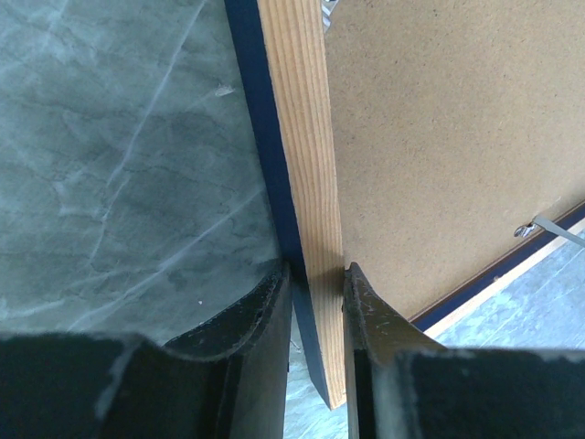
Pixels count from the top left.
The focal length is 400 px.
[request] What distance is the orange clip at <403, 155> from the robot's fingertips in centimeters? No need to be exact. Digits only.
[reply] not in this picture
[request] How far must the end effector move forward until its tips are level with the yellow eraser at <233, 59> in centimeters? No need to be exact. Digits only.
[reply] yellow eraser not visible
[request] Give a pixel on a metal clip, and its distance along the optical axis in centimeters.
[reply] <526, 229>, 24 centimeters
